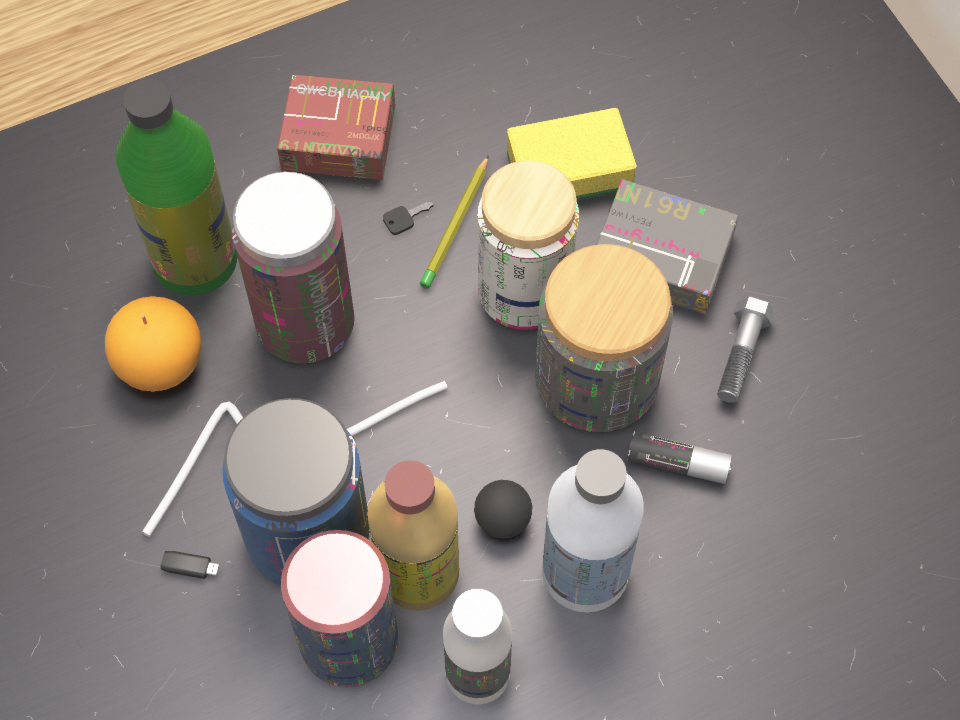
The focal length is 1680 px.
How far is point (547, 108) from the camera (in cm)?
132.1
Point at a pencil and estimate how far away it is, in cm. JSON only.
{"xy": [454, 225], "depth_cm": 126.3}
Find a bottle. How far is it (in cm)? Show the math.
Pixel: (416, 535)
Opposite edges: (371, 536), (457, 533)
Apparent size = sqrt((457 - 371)**2 + (536 - 533)**2) = 86 px
True size ~ 5.3 cm
Depth = focal length * true size / apparent size = 1680 * 5.3 / 86 = 103.5 cm
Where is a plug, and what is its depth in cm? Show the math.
Pixel: (188, 564)
Opposite edges: (162, 560), (217, 569)
Apparent size = sqrt((217 - 162)**2 + (569 - 560)**2) = 56 px
True size ~ 3.8 cm
Depth = focal length * true size / apparent size = 1680 * 3.8 / 56 = 114.0 cm
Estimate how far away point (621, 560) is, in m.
1.060
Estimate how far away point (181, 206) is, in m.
1.139
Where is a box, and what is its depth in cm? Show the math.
Pixel: (672, 239)
Opposite edges: (605, 223), (722, 265)
Apparent size = sqrt((722 - 605)**2 + (265 - 223)**2) = 124 px
True size ~ 9.1 cm
Depth = focal length * true size / apparent size = 1680 * 9.1 / 124 = 123.3 cm
